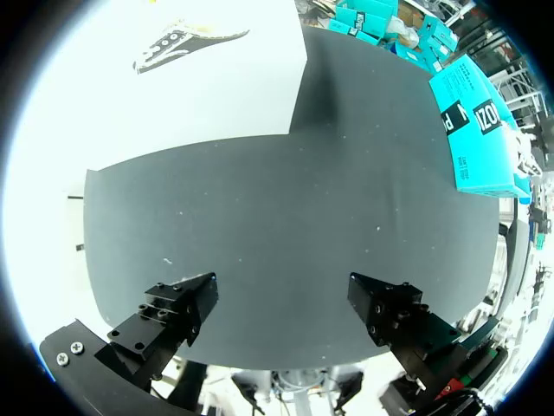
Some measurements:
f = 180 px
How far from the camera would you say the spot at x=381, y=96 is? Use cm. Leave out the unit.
24.2
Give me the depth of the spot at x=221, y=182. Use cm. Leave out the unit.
22.3
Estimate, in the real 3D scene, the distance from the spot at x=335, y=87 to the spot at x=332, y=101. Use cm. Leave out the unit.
3.4
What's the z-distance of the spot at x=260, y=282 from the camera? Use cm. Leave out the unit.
23.0
